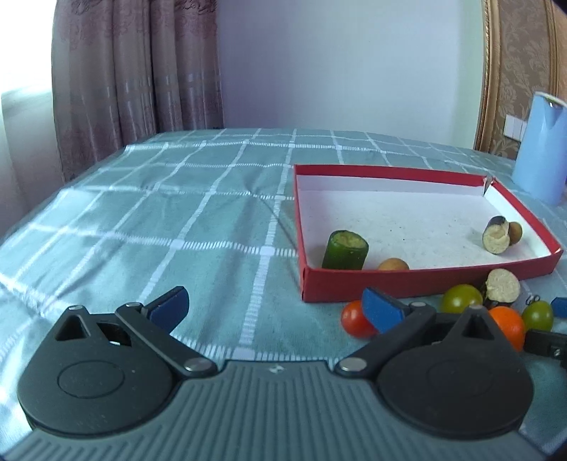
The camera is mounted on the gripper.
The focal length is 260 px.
Input: Estimate how far from the lens the teal checked cloth located at (177,213) is. (in cm) Roughly is fine. Say it as you would aloud.
Output: Twenty-nine centimetres
Input: i need the depth for the red box located at (390,282)
(in cm) Roughly is fine. Say it as you would aloud.
Output: Seventeen centimetres
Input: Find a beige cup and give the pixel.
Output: Beige cup not visible
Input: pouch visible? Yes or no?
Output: No
